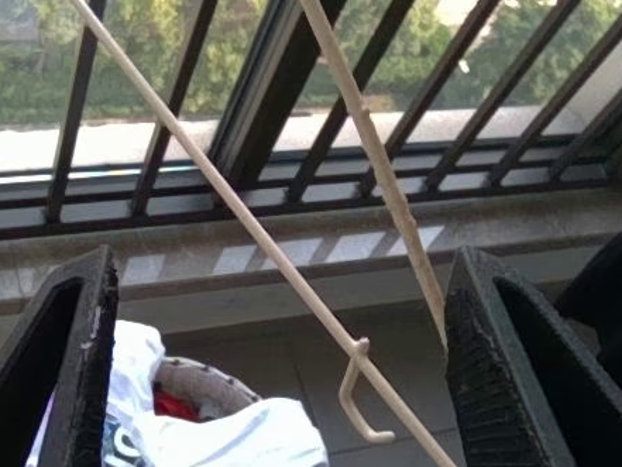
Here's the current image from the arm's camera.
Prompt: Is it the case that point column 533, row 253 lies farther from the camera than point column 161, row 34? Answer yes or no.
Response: yes

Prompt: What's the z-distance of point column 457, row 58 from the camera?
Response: 1.32 metres

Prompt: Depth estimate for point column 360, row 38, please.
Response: 1.22 metres

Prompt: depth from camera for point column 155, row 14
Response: 1.08 metres

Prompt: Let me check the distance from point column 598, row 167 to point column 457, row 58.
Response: 0.59 metres

